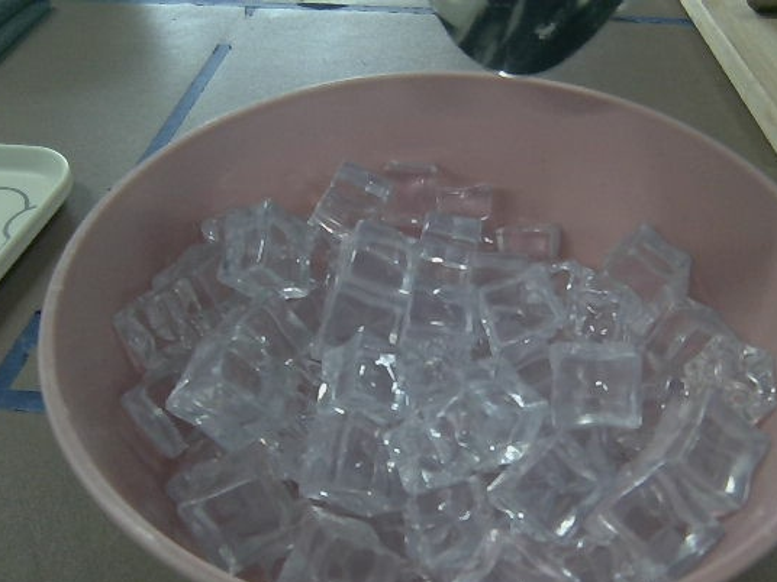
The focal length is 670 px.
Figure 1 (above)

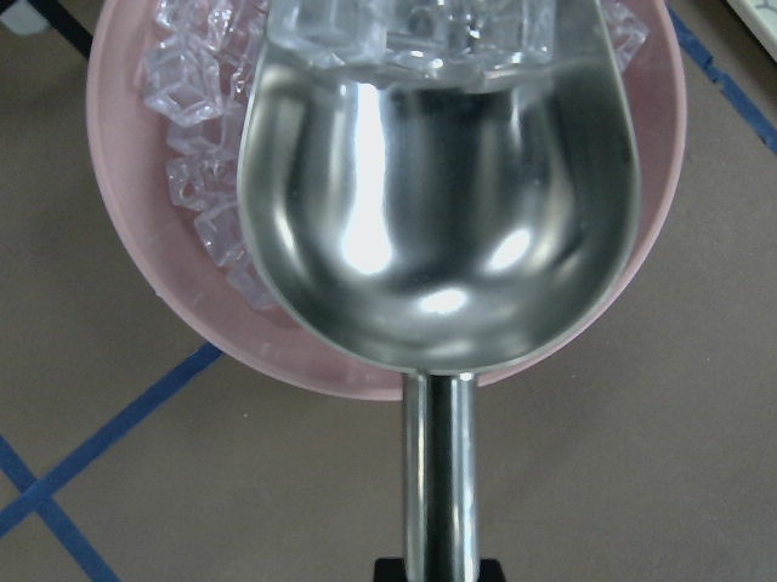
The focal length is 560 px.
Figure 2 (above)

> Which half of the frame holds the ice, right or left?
left
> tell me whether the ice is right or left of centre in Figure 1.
right
